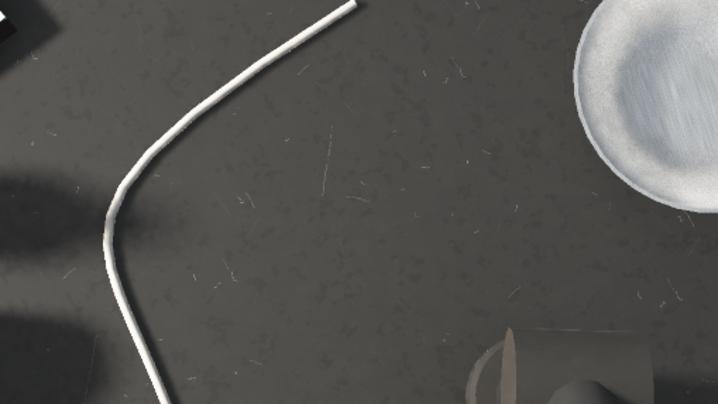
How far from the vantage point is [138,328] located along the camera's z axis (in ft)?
2.533

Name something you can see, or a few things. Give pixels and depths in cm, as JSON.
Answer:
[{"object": "bowl", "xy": [706, 85], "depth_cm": 80.6}]

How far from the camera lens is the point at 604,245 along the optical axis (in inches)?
30.93

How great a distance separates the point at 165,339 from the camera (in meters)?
0.774

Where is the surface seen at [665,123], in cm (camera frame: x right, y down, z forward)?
(22.8, -5.8, 80.0)

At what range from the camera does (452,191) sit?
0.795 m

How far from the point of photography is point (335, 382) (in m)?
0.767

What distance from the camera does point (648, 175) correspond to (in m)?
0.778

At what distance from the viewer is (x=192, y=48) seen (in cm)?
81.9

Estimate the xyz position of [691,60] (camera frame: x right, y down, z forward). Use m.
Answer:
(0.251, -0.107, 0.810)

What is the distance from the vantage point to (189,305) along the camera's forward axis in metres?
0.779
